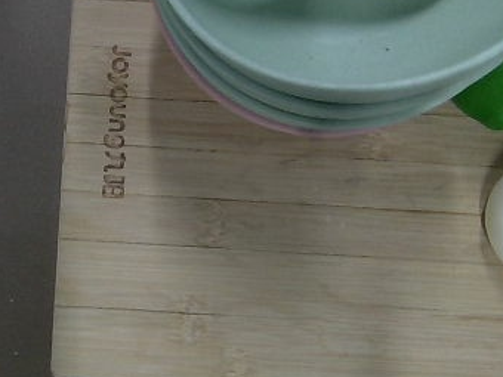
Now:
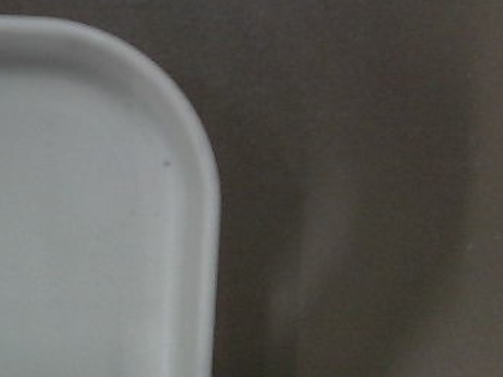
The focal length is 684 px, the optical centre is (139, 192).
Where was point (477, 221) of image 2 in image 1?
out of view
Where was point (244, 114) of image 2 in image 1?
out of view
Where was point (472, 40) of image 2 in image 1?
out of view
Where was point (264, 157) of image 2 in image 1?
out of view
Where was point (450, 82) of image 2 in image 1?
out of view
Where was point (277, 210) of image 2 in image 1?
out of view
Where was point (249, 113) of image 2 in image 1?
out of view
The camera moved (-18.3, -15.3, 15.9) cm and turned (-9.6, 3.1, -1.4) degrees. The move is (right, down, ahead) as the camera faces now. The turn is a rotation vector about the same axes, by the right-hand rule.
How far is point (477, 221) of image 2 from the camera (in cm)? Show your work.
Match in image 1: out of view, so can't triangulate
Depth ≈ 14.8 cm
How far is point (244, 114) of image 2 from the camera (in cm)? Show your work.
Match in image 1: out of view, so can't triangulate
Depth ≈ 14.3 cm
